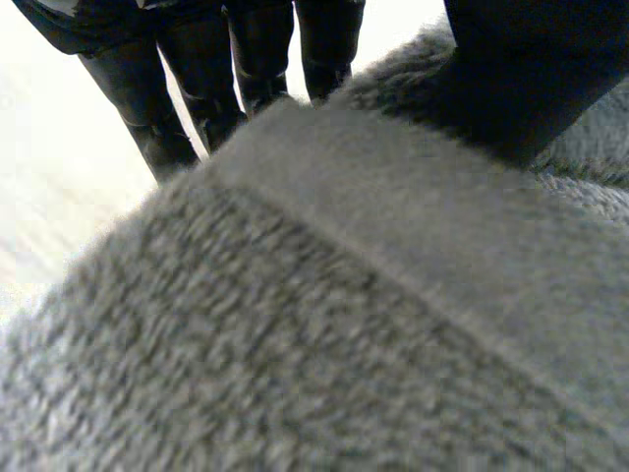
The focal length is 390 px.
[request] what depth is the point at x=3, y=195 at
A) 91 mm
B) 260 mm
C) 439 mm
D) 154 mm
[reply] C
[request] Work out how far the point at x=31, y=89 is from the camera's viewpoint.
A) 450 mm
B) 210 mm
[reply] A
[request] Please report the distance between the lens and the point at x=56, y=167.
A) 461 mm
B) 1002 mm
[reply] A
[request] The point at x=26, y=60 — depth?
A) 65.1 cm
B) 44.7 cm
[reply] B
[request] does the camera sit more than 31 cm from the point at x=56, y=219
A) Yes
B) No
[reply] A
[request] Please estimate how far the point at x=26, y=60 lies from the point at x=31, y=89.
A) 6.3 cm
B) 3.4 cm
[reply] B
